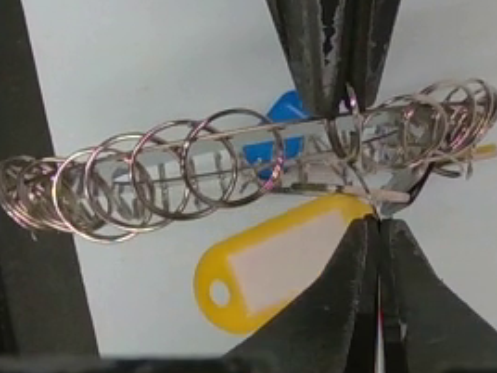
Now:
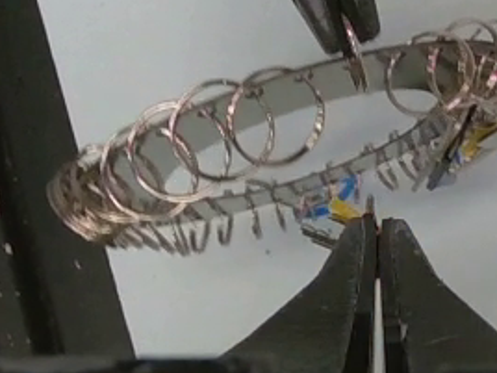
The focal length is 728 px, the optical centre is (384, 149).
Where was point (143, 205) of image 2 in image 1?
moved
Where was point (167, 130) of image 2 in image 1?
moved
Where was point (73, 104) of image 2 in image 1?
[41, 58]
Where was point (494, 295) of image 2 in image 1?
[474, 305]
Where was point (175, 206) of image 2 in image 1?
moved
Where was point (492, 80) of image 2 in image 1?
moved
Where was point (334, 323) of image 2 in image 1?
on the gripper
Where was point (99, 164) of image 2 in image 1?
moved
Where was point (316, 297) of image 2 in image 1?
on the gripper
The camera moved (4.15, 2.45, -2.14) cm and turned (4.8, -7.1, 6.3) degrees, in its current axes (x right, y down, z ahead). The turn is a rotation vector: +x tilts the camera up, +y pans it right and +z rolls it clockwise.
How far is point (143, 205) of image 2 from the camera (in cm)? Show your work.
Same point in image 1: it moved, so can't triangulate
Depth by eye ≈ 18.6 cm
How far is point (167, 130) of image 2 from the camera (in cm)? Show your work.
Same point in image 1: it moved, so can't triangulate
Depth by eye ≈ 16.7 cm
